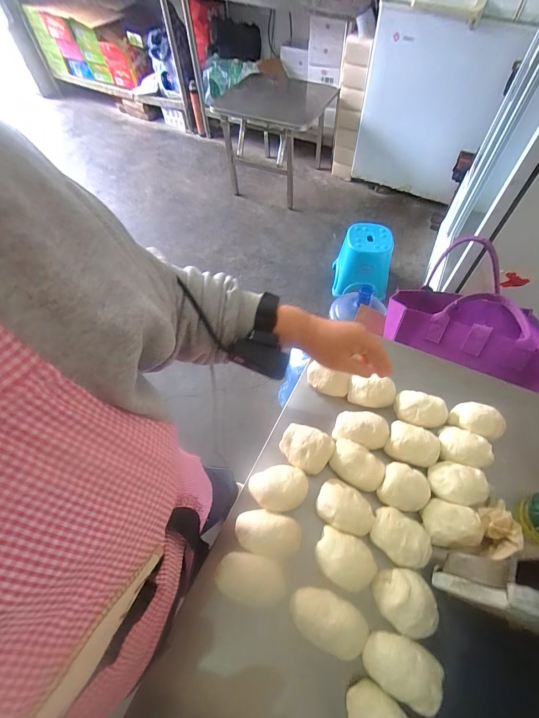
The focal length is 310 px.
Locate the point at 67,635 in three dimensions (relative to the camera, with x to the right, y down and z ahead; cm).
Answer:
(-10.8, 15.0, 15.8)

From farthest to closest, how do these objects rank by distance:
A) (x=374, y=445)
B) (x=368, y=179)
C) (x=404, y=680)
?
(x=368, y=179)
(x=374, y=445)
(x=404, y=680)

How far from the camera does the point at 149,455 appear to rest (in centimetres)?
20.4

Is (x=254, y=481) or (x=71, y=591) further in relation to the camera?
(x=254, y=481)

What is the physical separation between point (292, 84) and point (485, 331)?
98.23 inches

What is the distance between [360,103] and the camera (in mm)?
2075

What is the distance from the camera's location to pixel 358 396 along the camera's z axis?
472mm

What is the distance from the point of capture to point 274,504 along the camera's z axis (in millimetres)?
388

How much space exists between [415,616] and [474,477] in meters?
0.196

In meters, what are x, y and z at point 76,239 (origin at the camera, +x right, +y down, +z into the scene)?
(-0.101, -0.061, 0.183)

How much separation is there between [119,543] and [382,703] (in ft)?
1.113

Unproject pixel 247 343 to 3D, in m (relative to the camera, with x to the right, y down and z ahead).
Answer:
(-0.023, -0.014, 0.367)

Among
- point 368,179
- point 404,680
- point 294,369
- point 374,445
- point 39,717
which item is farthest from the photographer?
point 368,179

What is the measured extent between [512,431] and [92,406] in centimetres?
57.5

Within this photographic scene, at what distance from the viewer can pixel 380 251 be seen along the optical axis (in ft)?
5.203

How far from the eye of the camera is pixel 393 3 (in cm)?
178.3

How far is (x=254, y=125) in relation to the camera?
1943mm

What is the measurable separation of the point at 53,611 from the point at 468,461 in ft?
1.551

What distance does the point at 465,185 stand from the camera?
192.4cm

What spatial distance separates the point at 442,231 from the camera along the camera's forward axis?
2065mm

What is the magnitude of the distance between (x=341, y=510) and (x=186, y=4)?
112.17 inches

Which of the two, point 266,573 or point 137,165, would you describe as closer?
point 266,573

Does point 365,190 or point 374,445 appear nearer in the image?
point 374,445
